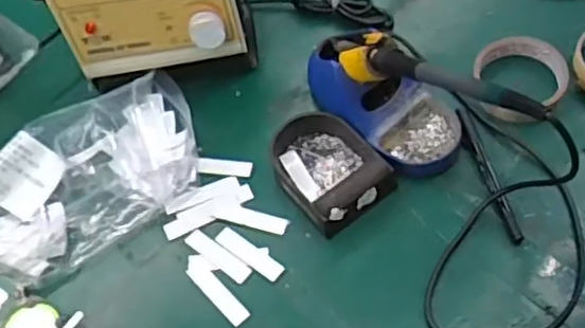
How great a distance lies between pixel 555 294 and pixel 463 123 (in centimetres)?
16.7

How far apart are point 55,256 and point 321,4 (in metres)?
0.328

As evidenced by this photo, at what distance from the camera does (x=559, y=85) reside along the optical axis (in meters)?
0.586

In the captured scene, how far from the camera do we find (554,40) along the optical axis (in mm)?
620

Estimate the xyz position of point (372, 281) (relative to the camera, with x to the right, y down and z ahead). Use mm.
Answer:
(64, 94, 532)

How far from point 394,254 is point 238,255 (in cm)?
12.7

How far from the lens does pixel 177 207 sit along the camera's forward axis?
592mm

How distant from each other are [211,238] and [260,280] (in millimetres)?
59

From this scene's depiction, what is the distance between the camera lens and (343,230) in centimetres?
55.4

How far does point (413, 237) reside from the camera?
547 millimetres

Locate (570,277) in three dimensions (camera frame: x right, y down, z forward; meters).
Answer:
(0.217, 0.089, 0.499)

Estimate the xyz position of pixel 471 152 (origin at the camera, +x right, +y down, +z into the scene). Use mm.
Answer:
(156, -10, 574)

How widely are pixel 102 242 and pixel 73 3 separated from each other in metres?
0.191

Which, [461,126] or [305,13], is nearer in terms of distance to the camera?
[461,126]

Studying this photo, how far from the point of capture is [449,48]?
2.075 ft

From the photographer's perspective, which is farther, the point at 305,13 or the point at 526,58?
the point at 305,13

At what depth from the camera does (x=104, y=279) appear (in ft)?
1.845

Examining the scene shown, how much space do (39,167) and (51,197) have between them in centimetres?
2.6

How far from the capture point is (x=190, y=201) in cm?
59.3

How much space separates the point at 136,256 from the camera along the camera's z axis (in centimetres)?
57.5
